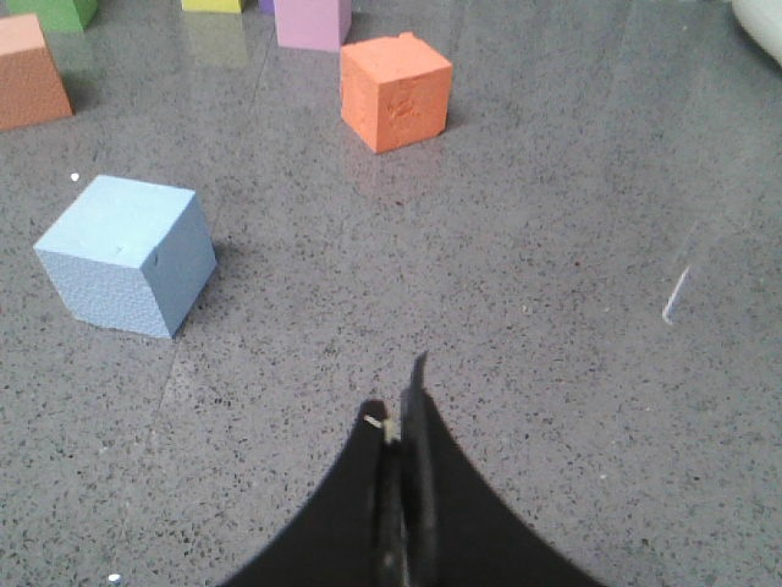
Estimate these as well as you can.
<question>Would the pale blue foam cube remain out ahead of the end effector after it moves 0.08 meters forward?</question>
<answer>yep</answer>
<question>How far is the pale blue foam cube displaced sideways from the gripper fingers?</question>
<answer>left: 0.134 meters</answer>
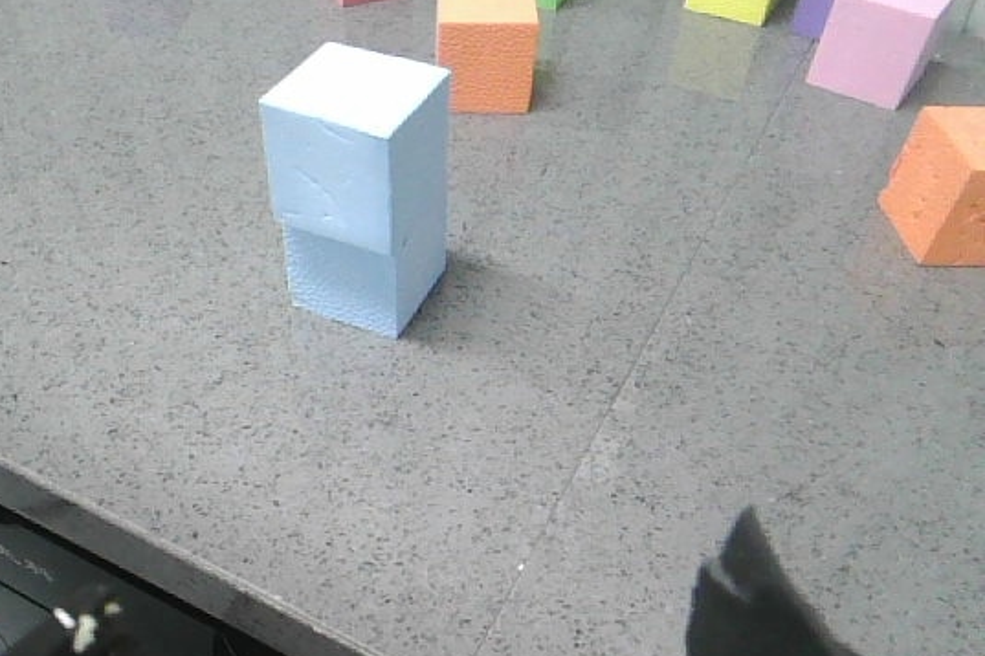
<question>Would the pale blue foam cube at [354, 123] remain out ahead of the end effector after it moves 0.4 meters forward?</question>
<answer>nope</answer>
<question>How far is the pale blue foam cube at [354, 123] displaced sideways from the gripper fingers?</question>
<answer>left: 0.020 meters</answer>
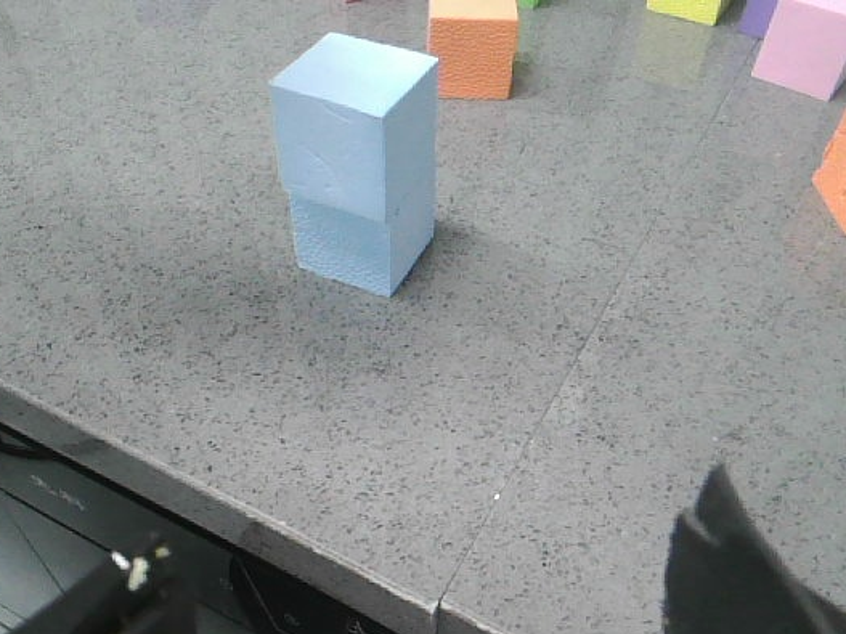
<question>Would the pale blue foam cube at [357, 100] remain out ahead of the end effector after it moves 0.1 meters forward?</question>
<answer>yep</answer>
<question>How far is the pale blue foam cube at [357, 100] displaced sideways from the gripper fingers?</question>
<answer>left: 0.028 meters</answer>
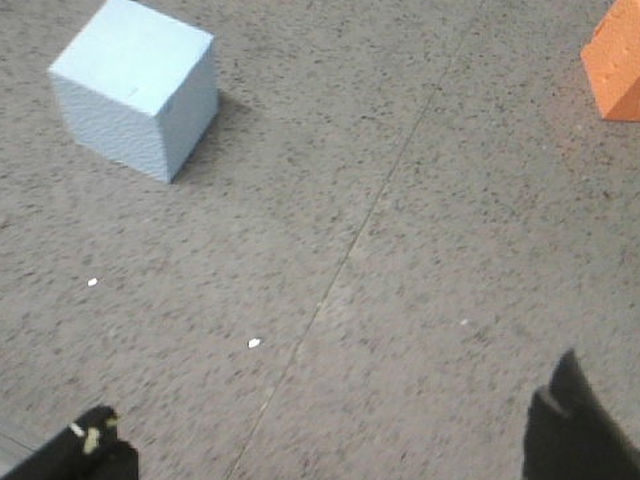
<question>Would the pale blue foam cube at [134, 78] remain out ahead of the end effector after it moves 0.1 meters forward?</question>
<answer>yep</answer>
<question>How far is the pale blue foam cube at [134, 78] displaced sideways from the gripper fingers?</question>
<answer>left: 0.092 meters</answer>
